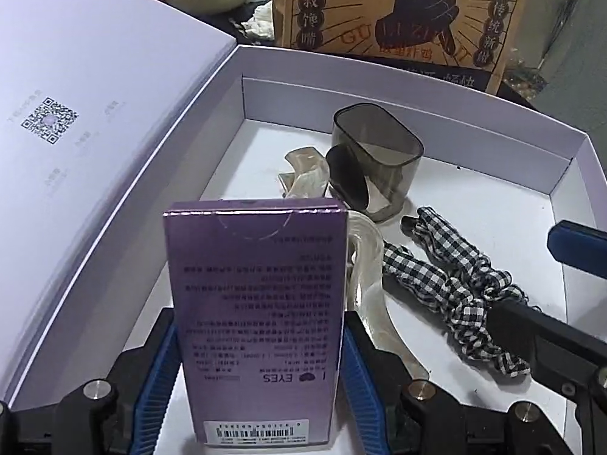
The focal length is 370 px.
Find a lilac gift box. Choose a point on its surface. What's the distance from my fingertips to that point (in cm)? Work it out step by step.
Where the fingertips would meet: at (255, 318), depth ≈ 13.1 cm
Lilac gift box: at (255, 269), depth ≈ 10.0 cm
Forward = object depth - fingertip depth = 10.0 - 13.1 = -3.1 cm
Right of the fingertips ≈ 0.0 cm
Down from the fingertips ≈ -2.2 cm
Total distance = √(forward² + right² + down²) = √((-3.1)² + 0.0² + (-2.2)²) = 3.8 cm
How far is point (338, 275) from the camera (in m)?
0.10
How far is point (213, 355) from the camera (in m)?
0.11
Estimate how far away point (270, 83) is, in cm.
21.1
